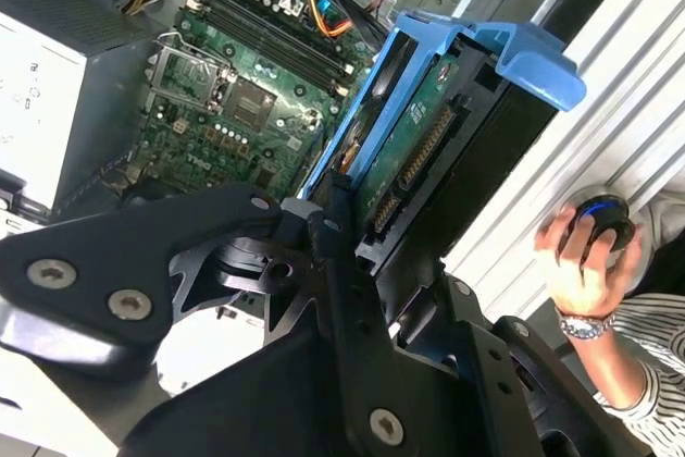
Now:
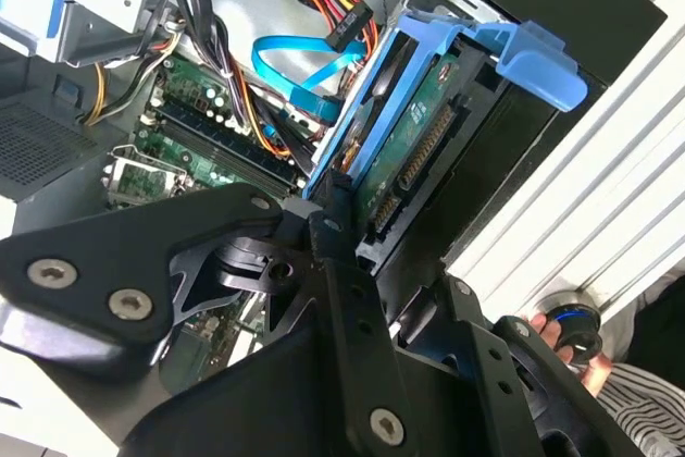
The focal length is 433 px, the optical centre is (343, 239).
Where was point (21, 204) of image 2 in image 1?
[89, 61]
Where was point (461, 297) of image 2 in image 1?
on the gripper
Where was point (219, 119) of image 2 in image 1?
[266, 2]
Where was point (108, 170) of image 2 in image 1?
[152, 60]
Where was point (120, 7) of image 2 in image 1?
out of view
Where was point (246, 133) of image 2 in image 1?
[296, 14]
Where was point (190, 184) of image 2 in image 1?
[233, 80]
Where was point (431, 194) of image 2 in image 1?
moved
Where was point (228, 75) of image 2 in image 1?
out of view
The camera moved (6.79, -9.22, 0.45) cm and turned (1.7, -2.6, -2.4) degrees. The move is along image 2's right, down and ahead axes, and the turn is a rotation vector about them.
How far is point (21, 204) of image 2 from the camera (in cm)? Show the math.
Match in image 1: (89, 61)
Lens distortion: small
Without the rotation = (89, 61) rotated by (-1.7, 2.6, 2.4) degrees = (125, 70)
Disparity in y = 70 - 204 = -134 px
Pixels from centre = 70 - 239 = -169 px
Depth = (focal length * move down - pixels from centre * move ahead) / disparity = (433 * (-9.22) - (-169) * 0.45) / (-134) = (-3992.26 - (-76.05)) / (-134) = -3916.21 / (-134) = 29.2 cm
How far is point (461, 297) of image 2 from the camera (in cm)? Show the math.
Match in image 1: it moves with the camera, so can't triangulate
Depth ~ 12.1 cm
